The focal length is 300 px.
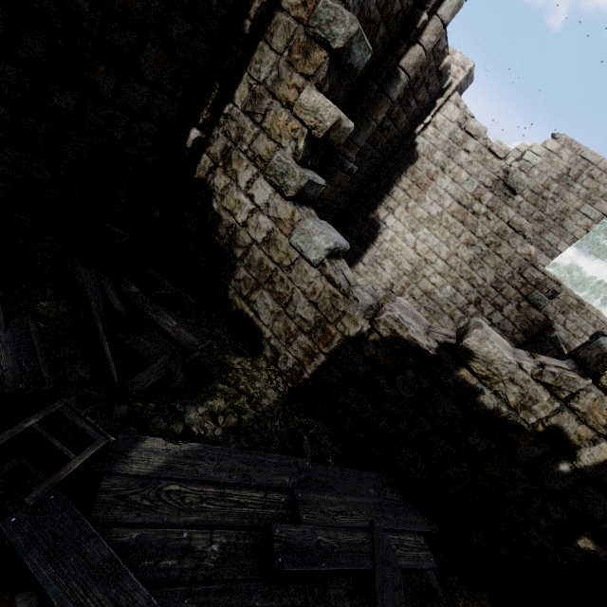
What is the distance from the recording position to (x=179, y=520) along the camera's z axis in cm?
272

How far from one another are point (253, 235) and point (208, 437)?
3.19m

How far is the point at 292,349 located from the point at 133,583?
3.43 metres

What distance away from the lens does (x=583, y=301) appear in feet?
47.9

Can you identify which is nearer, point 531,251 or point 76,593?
point 76,593

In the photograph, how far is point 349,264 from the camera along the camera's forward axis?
1408 cm

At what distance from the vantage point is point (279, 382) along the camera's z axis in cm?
525

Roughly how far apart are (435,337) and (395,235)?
9.58 meters

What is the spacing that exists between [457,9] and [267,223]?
7410mm

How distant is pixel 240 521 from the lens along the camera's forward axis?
3006 millimetres

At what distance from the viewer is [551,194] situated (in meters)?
14.2

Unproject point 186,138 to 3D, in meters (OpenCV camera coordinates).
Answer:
(-1.98, -2.78, 5.12)

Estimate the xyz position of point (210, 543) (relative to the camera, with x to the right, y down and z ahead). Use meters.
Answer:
(-0.84, 2.15, 2.72)

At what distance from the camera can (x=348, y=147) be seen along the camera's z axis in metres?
8.52

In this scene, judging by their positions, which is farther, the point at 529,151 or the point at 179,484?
the point at 529,151

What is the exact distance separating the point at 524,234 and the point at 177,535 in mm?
13164

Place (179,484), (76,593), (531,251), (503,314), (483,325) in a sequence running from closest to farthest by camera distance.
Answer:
(76,593) → (179,484) → (483,325) → (531,251) → (503,314)

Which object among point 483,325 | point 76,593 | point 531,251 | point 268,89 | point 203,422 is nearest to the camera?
point 76,593

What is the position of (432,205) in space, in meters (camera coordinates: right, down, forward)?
(5.15, -3.93, 12.16)

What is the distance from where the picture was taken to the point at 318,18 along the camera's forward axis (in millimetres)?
4164

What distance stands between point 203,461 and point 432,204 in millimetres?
12260

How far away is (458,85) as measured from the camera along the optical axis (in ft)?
36.7
